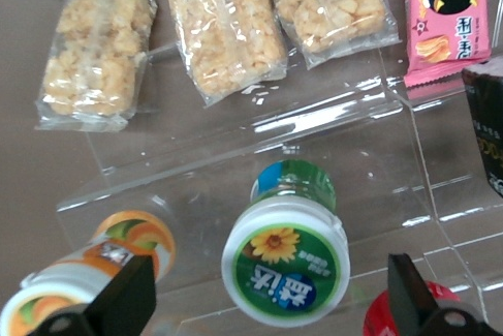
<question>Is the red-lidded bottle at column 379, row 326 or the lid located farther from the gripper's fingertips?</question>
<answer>The red-lidded bottle.</answer>
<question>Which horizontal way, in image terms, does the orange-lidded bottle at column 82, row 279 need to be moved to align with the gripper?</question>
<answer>Right.</answer>
